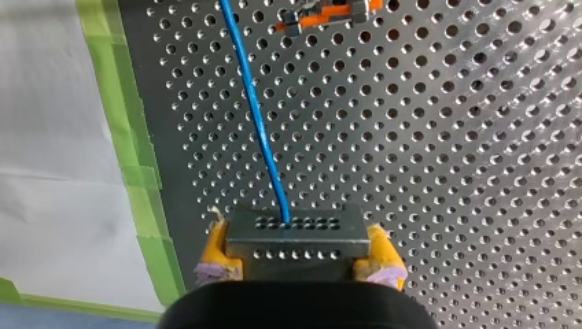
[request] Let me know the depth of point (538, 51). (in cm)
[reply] 28.5 cm.
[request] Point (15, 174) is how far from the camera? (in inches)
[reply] 19.1 in.
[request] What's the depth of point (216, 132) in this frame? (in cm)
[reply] 37.4 cm.
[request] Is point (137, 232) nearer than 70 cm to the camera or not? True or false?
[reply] True.
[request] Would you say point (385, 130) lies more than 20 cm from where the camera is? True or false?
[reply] True.
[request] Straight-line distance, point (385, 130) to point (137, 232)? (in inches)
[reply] 11.7 in.
